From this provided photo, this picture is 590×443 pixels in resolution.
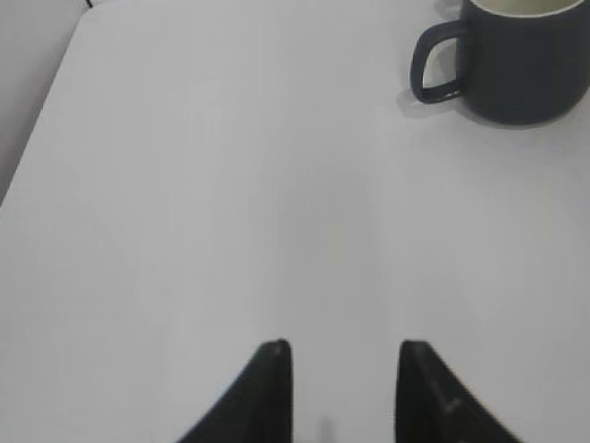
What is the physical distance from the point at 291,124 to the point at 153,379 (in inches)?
8.30

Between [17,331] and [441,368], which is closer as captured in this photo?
[441,368]

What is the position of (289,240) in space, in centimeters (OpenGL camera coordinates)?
(-0.3, -1.2, -37.7)

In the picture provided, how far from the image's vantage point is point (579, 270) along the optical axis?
319 millimetres

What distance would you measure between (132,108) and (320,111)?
16.1 cm

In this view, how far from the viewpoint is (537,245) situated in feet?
1.10

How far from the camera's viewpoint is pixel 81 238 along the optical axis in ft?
1.37

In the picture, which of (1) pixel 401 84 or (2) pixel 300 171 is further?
(1) pixel 401 84

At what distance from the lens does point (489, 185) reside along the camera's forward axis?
0.37 metres

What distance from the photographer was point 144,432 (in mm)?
313

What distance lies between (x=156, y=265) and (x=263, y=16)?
28.7 cm

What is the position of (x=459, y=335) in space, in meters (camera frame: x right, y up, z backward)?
(0.085, -0.059, -0.309)

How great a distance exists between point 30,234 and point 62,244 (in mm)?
30

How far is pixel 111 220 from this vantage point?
1.387ft

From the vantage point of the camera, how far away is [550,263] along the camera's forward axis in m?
0.33

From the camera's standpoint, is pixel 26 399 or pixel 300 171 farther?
pixel 300 171

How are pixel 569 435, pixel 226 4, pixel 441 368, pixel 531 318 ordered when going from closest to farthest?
1. pixel 441 368
2. pixel 569 435
3. pixel 531 318
4. pixel 226 4

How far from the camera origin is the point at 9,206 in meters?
0.46

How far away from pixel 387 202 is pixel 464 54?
0.11 metres

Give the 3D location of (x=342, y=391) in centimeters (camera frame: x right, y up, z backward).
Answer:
(2.4, -8.6, -30.3)

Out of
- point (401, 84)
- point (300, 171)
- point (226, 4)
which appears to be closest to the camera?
point (300, 171)

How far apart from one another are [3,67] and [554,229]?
0.46 m

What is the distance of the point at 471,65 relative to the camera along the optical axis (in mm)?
393
